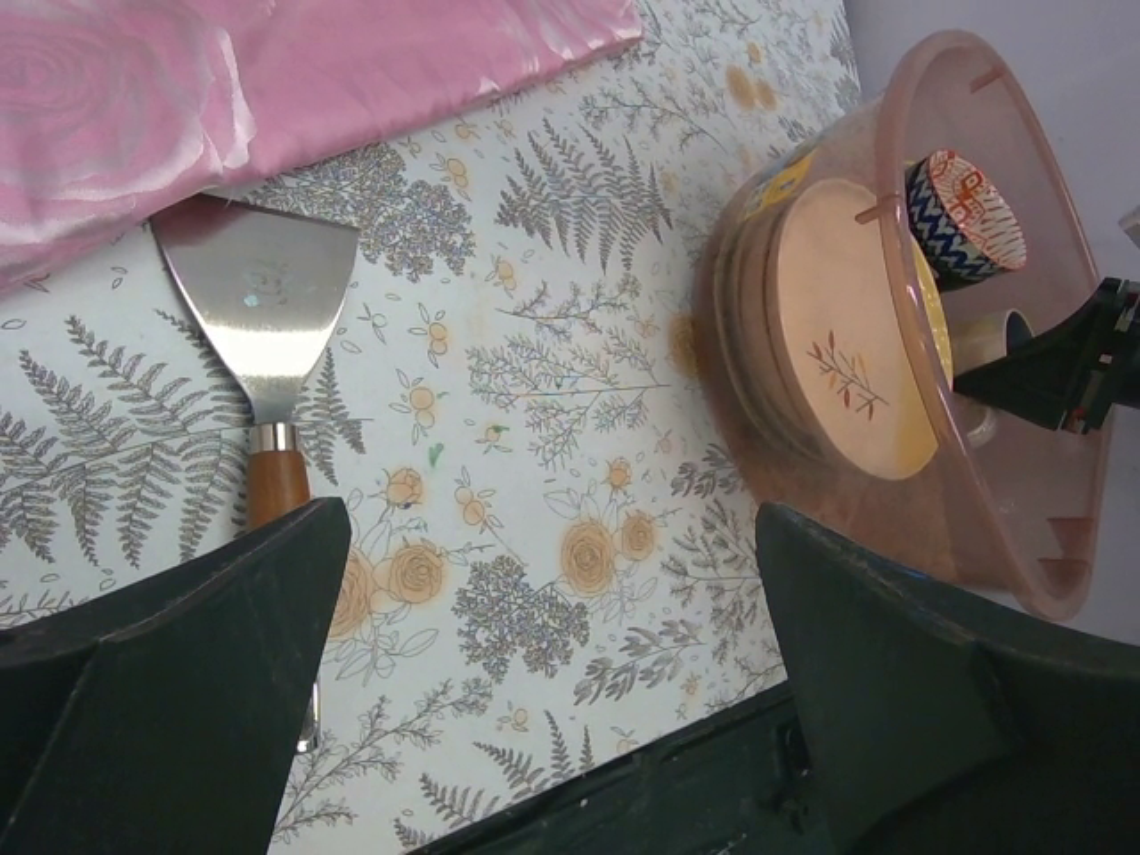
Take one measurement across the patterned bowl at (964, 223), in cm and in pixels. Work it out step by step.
True size ~ 10.9 cm
Edge pixels: (931, 155), (989, 277)
Apparent size = sqrt((989 - 931)**2 + (277 - 155)**2) = 135 px
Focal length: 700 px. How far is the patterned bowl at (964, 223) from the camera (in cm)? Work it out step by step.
Distance from the camera = focal length * true size / apparent size = 700 * 10.9 / 135 = 56.5 cm
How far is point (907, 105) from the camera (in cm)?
37.7
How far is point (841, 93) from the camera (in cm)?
71.5
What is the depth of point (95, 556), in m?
0.24
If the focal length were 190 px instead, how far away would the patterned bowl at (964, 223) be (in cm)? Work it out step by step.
Distance from the camera = focal length * true size / apparent size = 190 * 10.9 / 135 = 15.3 cm
